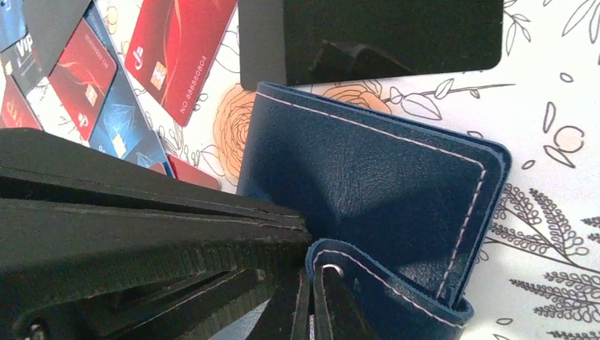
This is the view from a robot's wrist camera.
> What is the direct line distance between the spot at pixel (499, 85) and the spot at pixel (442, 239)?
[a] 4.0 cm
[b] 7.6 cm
a
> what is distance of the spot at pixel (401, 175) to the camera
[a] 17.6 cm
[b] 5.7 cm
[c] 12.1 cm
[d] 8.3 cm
d
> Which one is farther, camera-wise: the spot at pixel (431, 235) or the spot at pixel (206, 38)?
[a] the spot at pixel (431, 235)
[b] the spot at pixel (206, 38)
b
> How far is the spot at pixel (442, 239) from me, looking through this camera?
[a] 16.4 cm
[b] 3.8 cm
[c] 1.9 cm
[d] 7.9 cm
d
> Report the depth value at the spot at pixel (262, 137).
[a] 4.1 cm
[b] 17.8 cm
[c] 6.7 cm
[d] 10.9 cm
d
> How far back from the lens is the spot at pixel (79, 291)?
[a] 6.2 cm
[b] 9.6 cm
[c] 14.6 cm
a
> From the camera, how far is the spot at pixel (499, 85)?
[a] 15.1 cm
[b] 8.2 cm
b
